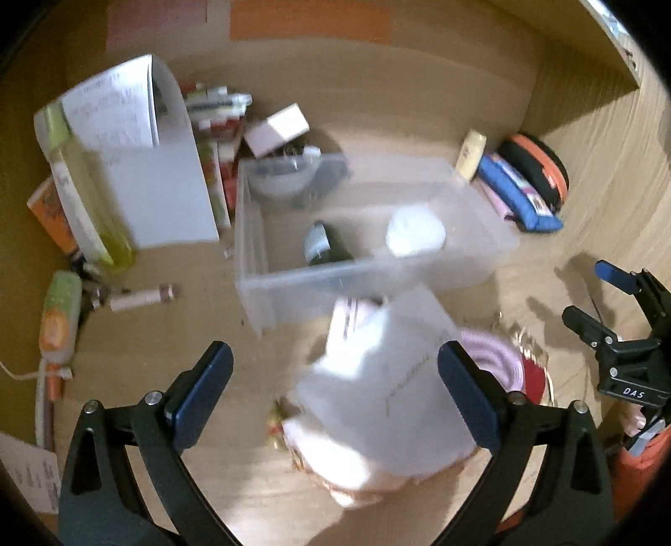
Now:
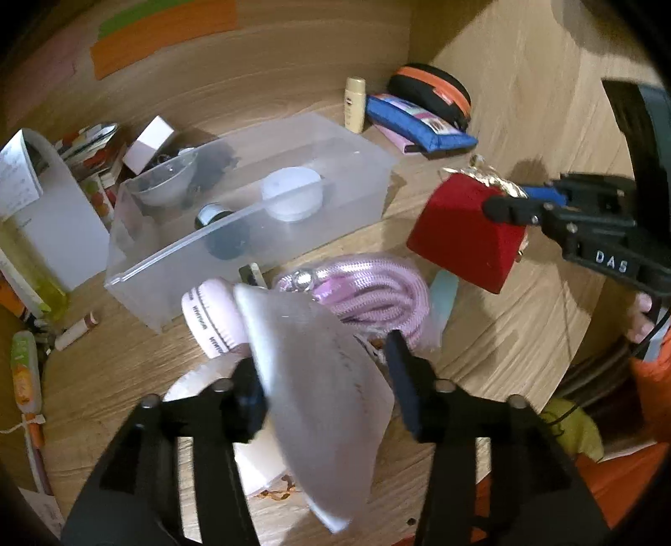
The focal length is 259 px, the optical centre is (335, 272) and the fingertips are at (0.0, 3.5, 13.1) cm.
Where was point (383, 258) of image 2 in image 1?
[493, 335]
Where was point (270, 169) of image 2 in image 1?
[387, 197]
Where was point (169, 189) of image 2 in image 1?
[285, 184]
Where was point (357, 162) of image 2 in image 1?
[478, 225]
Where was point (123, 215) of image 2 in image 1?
[245, 199]
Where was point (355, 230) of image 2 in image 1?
[459, 288]
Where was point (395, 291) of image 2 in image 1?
[497, 367]
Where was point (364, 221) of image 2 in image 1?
[471, 283]
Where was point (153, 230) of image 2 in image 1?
[261, 221]
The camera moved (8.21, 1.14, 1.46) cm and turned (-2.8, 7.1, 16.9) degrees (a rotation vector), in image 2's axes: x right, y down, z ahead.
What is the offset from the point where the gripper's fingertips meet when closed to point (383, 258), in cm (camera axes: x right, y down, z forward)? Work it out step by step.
Same point in image 1: (493, 335)
Lens distortion: too large to triangulate
Estimated depth ≈ 19.5 cm
Right of the camera = (x - centre x) * depth / focal length = (383 - 335) * 19.5 / 259 = 3.6 cm
Down from the camera = (y - centre y) * depth / focal length = (258 - 272) * 19.5 / 259 = -1.1 cm
Offset = (right, down, depth) - fingertips = (3.6, -1.1, 19.5) - (0.0, 3.5, 13.1) = (3.6, -4.6, 6.4) cm
Between the fingers? no
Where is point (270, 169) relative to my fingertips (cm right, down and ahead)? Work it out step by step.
Same point in image 1: (387, 197)
Lens distortion: too large to triangulate
Estimated depth ≈ 31.6 cm
Right of the camera ≈ -8.7 cm
Down from the camera ≈ -13.7 cm
Offset = (right, down, depth) - fingertips = (-8.7, -13.7, 31.6) - (0.0, 3.5, 13.1) = (-8.7, -17.2, 18.5) cm
Between the fingers? no
